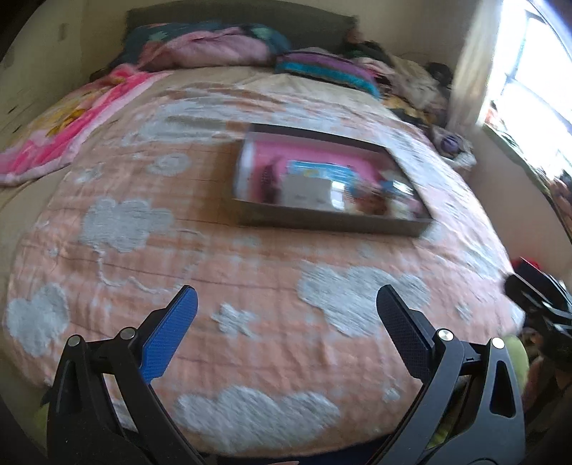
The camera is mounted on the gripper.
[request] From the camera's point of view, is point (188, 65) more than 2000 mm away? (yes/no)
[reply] No.
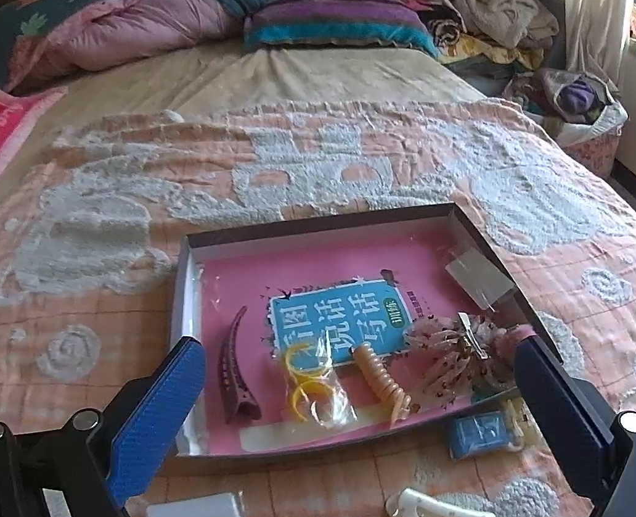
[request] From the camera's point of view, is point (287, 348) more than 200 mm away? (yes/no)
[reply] Yes.
